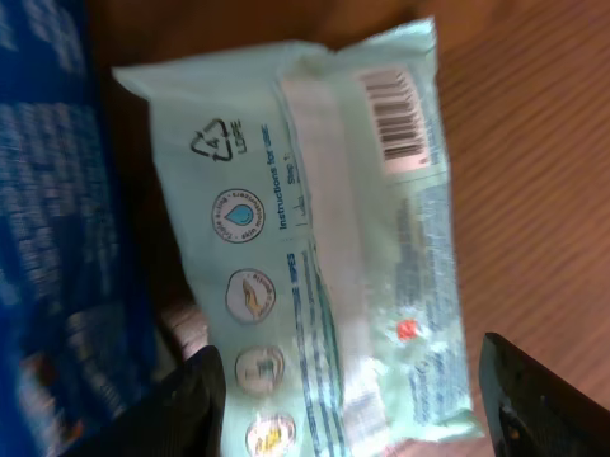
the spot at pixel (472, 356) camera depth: 5.7 in
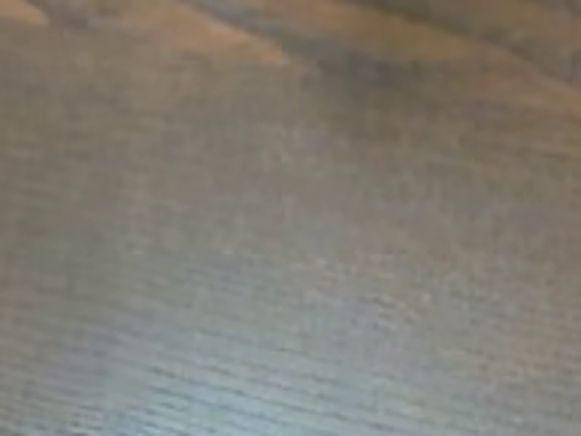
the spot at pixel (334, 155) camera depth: 10.7 in
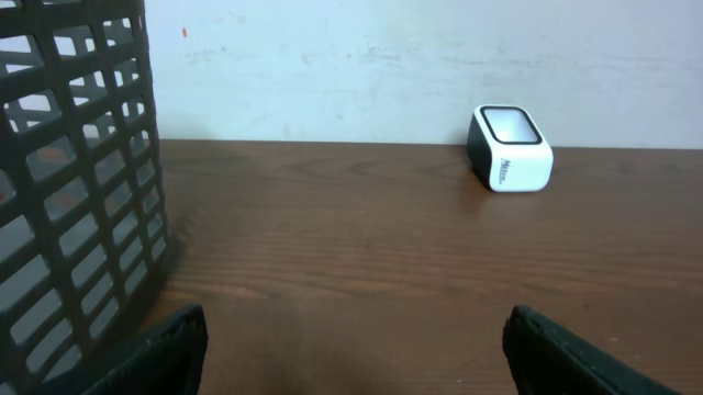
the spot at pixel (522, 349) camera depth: 3.4 in
